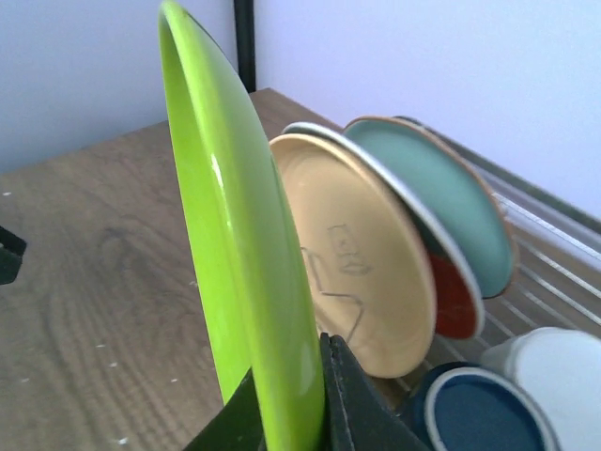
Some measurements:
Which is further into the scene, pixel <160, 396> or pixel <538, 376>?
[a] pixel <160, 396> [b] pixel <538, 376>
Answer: a
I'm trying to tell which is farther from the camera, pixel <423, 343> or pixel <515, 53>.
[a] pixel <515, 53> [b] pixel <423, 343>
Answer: a
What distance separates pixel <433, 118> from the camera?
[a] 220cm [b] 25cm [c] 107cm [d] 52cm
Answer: d
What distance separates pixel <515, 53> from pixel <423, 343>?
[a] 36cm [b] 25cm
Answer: a
